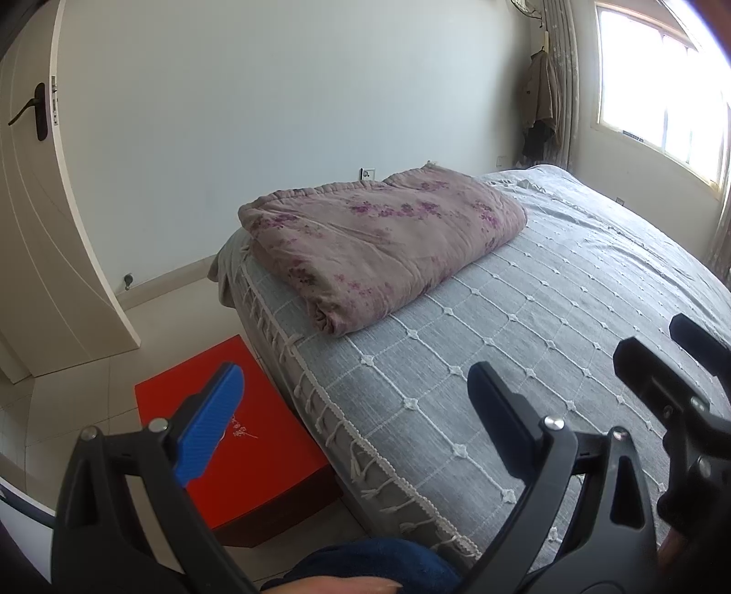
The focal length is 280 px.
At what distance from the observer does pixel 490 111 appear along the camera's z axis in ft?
5.312

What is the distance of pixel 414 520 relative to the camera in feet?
0.630

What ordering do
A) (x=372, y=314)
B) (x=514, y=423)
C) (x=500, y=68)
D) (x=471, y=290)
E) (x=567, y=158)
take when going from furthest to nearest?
(x=567, y=158) > (x=500, y=68) > (x=471, y=290) > (x=372, y=314) > (x=514, y=423)

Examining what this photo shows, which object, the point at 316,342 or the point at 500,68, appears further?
the point at 500,68

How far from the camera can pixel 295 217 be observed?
1.319 ft

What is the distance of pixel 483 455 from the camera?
22.2cm

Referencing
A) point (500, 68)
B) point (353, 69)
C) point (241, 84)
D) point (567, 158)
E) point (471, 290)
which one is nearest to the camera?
point (471, 290)

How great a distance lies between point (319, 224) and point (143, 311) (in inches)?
45.07

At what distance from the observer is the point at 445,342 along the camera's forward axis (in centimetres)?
34.0

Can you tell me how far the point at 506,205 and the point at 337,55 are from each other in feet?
3.424

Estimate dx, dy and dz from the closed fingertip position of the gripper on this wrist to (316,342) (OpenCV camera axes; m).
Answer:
(-0.049, 0.031, 0.213)

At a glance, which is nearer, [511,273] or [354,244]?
[354,244]

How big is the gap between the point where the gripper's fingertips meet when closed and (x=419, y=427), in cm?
17.2

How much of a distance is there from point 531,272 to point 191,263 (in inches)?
50.75

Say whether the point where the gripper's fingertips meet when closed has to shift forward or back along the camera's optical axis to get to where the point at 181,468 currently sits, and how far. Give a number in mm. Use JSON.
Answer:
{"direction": "back", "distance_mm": 75}

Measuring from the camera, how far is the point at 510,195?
2.610 feet

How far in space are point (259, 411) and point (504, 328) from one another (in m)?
0.386

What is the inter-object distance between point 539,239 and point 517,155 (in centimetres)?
217.4

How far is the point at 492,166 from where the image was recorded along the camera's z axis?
77.56 inches

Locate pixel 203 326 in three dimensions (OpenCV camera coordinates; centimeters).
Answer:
(-60.3, 14.9, 98.7)

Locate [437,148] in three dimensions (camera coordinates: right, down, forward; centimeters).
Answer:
(51.5, -89.1, 156.3)

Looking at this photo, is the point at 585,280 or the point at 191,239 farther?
the point at 191,239

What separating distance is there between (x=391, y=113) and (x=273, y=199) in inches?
45.94

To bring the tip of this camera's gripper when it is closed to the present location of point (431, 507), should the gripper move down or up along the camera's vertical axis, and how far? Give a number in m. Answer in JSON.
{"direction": "down", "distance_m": 0.162}

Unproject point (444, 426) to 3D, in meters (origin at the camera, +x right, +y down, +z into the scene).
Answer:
(0.091, 0.141, 0.253)

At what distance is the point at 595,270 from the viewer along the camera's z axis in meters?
0.473

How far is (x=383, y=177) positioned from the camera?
1.474 meters
